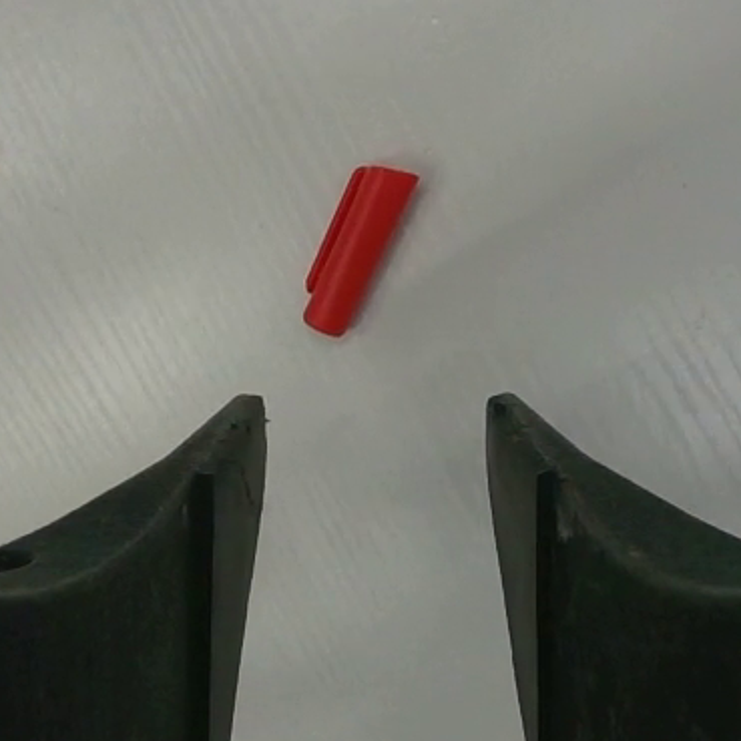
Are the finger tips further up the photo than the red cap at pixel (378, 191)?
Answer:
no
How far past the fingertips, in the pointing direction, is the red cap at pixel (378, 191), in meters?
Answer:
0.053 m
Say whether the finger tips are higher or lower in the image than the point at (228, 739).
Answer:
higher
